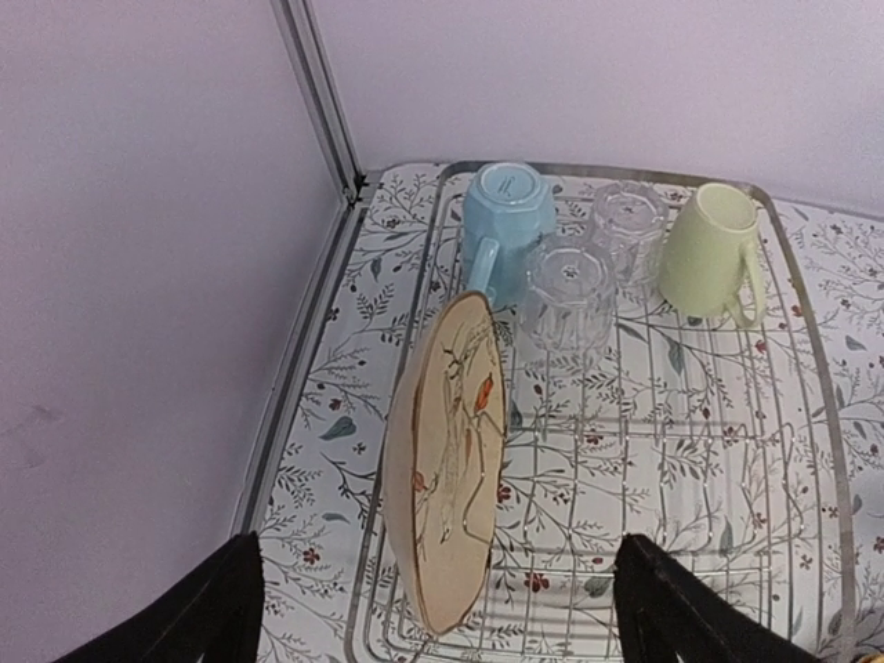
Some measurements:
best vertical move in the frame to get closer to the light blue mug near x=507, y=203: up
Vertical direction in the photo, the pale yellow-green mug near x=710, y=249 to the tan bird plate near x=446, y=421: down.
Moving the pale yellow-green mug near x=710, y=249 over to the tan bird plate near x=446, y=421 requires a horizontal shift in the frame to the left.
